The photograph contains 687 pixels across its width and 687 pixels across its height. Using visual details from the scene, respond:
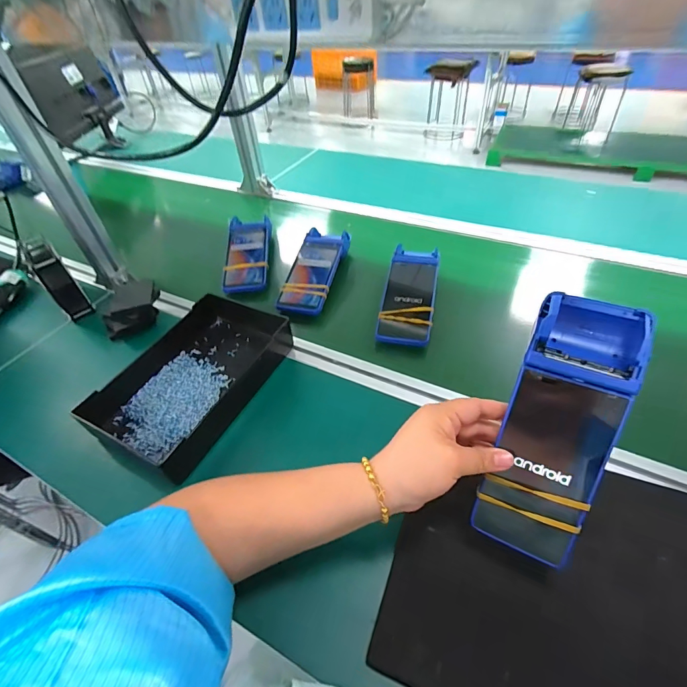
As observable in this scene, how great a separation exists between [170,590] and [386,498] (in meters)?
0.166

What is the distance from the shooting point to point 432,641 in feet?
1.090

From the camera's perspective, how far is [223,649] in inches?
11.16

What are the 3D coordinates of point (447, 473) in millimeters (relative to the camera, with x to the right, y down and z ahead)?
(86, 107, 318)

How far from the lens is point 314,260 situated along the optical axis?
0.693m

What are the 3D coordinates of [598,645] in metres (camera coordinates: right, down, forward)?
(0.215, 0.256, 0.325)

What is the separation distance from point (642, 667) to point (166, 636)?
37.0 centimetres

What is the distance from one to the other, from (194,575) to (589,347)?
36.6cm

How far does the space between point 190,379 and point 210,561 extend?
0.300 metres

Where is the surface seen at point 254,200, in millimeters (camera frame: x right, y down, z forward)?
(-229, -367, 989)

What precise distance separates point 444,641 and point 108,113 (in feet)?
5.807

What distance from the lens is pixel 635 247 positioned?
51.11 inches

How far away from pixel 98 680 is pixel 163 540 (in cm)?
9.3

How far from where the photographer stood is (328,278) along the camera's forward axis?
676 millimetres

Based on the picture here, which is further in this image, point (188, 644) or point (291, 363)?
point (291, 363)

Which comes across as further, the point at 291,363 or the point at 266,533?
the point at 291,363

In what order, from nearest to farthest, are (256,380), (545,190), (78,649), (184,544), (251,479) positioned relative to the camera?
(78,649) < (184,544) < (251,479) < (256,380) < (545,190)

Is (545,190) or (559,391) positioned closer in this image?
(559,391)

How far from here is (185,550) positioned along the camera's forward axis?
11.15 inches

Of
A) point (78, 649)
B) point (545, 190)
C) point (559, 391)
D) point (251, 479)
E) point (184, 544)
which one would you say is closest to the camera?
point (78, 649)

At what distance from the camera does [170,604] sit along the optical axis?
24.7 cm

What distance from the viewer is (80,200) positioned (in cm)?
62.9

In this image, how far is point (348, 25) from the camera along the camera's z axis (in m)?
0.410
